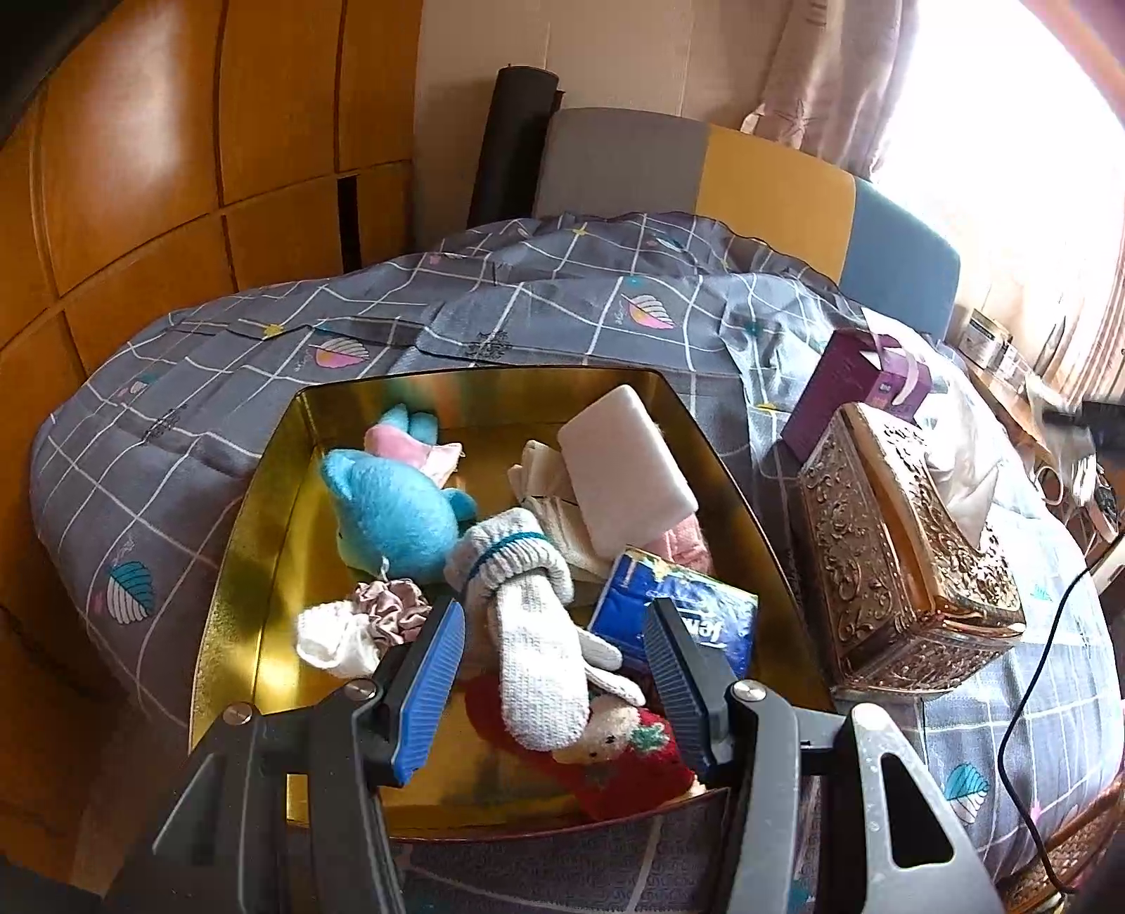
[request] Does the gold tray at (283, 566) appear somewhere other than right of the photo's centre? Answer in JSON.
[reply] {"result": "yes"}
[request] If the purple box at (869, 369) were pushed directly away from the centre of the photo, which way would it move in the image, right or left? Answer in JSON.
[reply] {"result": "right"}
[request] If this photo were cropped to just its left half, would most of the purple box at (869, 369) survive the crop? Answer in JSON.
[reply] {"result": "no"}
